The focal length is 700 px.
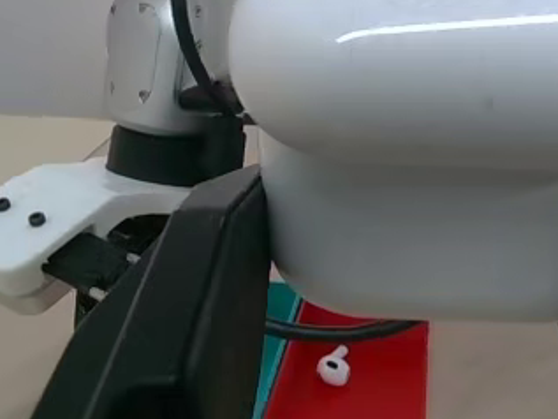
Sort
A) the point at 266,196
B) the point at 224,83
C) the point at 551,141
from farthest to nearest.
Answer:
the point at 224,83 > the point at 266,196 > the point at 551,141

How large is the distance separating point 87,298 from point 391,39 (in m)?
0.232

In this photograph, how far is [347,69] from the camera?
0.236 ft

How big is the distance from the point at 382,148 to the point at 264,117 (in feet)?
0.046

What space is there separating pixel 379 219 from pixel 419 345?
308 mm

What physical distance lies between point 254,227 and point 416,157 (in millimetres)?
26

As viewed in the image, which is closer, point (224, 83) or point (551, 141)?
point (551, 141)

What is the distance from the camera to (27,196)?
10.67 inches

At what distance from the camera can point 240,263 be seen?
8.4 cm

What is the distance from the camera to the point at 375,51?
71mm

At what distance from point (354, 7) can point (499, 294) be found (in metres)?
0.044

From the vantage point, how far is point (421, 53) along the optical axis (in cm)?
7.1

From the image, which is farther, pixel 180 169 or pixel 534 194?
pixel 180 169

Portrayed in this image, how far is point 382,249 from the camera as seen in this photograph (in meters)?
0.091

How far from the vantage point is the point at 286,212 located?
9.3 cm

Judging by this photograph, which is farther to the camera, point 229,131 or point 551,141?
point 229,131

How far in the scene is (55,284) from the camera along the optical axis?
25.9 cm

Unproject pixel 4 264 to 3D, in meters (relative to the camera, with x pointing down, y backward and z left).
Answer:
(0.018, -0.243, 0.089)

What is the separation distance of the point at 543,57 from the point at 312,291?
0.046 m

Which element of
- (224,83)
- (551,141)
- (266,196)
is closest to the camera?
(551,141)

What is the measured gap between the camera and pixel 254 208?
0.093 metres

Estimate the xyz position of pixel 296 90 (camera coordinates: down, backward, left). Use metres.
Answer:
(-0.013, -0.075, -0.002)

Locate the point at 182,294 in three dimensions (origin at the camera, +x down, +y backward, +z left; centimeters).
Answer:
(0.8, -7.0, 0.9)
